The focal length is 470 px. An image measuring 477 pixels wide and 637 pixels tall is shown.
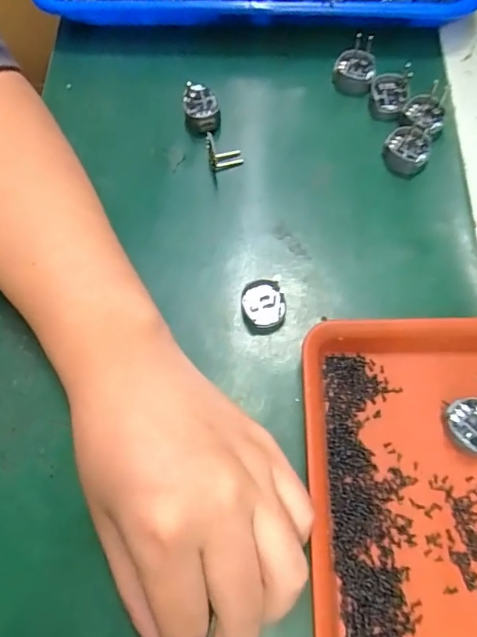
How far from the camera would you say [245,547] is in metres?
0.183

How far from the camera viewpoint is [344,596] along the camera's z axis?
8.71 inches

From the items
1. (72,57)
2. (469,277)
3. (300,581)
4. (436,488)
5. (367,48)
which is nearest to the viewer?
(300,581)

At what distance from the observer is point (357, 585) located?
0.722 feet

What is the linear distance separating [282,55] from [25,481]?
0.339 m

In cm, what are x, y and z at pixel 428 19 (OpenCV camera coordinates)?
(13.7, -21.4, 34.5)

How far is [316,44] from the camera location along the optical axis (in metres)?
0.357

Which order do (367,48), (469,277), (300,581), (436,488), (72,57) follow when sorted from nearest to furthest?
(300,581), (436,488), (469,277), (367,48), (72,57)

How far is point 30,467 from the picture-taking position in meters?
0.250

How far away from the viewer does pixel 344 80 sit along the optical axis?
0.340 metres

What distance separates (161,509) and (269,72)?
0.319 m

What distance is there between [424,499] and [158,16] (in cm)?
37.6

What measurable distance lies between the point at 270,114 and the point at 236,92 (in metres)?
0.031

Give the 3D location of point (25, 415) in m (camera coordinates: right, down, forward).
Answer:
(-0.115, 0.053, 0.256)

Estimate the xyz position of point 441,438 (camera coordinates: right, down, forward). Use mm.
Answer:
(106, 63, 246)

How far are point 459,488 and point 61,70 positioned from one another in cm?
41.2

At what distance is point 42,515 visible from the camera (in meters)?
0.243

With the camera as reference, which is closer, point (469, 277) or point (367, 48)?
point (469, 277)

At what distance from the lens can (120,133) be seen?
40.1 centimetres

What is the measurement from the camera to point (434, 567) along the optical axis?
0.223m

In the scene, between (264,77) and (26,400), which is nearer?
(26,400)

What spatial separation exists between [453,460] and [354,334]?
0.264 ft

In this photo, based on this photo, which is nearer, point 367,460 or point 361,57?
point 367,460
